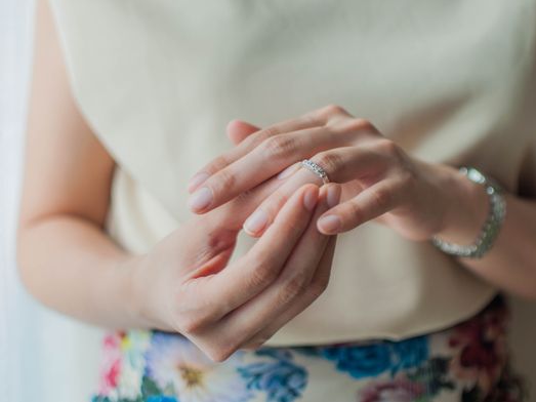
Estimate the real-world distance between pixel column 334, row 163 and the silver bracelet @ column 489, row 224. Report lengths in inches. 6.7 in.
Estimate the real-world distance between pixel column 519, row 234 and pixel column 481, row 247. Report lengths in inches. 1.3 in.
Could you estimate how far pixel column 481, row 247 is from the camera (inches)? 29.1 in.
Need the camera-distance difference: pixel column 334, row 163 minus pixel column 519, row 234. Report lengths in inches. -5.7 in.
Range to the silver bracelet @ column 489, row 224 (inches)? 29.2 in.
